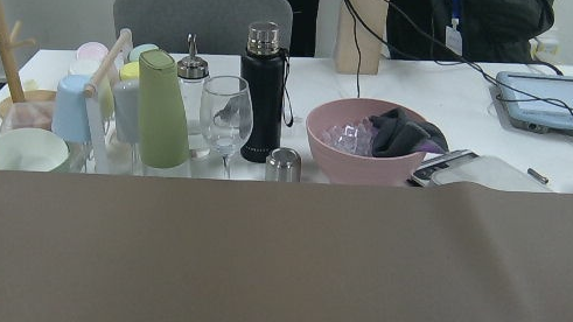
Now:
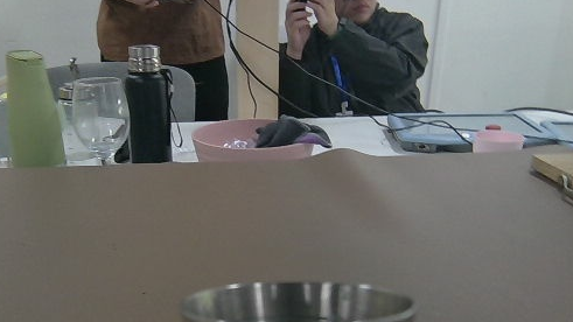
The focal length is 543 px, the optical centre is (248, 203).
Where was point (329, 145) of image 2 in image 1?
[446, 154]
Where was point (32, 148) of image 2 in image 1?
[161, 149]
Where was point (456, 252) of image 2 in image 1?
out of view
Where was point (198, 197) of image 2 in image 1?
[330, 247]
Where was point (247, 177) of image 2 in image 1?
[372, 217]
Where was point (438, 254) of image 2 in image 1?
out of view
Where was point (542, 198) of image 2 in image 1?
out of view
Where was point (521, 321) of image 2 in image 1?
out of view
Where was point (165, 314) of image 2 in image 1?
out of view
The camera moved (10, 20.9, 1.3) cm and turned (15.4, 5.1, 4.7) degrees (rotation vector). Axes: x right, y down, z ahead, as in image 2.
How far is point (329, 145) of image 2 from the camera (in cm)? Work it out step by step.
Match in image 1: (446, 154)
Lens distortion: small
Without the rotation = (446, 154) rotated by (-15.4, -5.1, -4.7) degrees = (395, 286)
Shift in y = 286 - 145 = 141 px
Pixels from centre = 286 - 203 = 83 px
Depth = (focal length · move down - pixels from centre · move ahead) / shift = (543 · 20.9 - 83 · 1.3) / 141 = (11348.7 - 107.9) / 141 = 11240.8 / 141 = 79.7 cm
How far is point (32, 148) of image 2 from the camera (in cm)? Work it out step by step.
Match in image 1: (161, 149)
Lens distortion: small
Without the rotation = (161, 149) rotated by (-15.4, -5.1, -4.7) degrees = (111, 306)
Shift in y = 306 - 148 = 158 px
Pixels from centre = 306 - 203 = 103 px
Depth = (focal length · move down - pixels from centre · move ahead) / shift = (543 · 20.9 - 103 · 1.3) / 158 = (11348.7 - 133.9) / 158 = 11214.8 / 158 = 71.0 cm
